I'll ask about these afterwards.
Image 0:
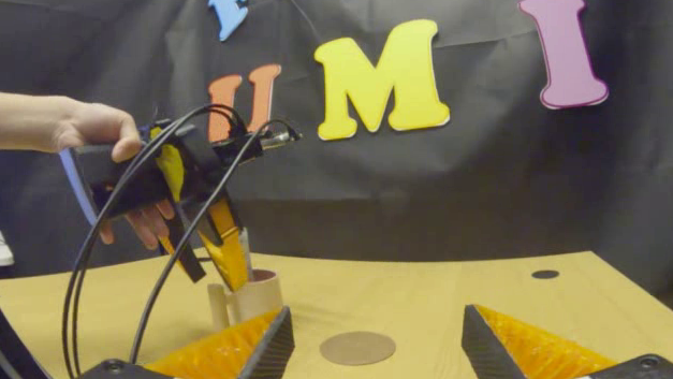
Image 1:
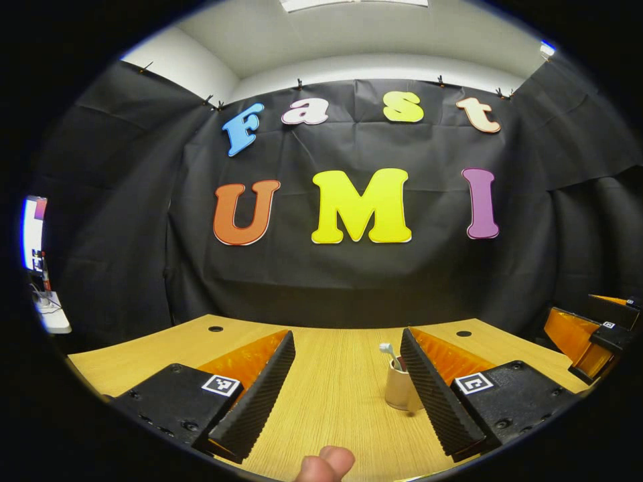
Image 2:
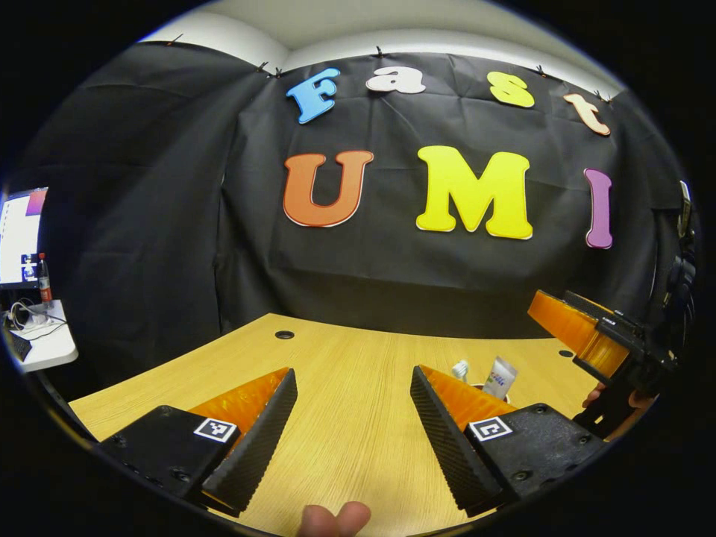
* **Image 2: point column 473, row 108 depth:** 0.523 meters
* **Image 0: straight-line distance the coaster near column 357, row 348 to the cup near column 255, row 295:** 0.147 meters
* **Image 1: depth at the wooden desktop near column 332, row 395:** 0.285 meters
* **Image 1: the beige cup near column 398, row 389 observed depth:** 0.237 meters
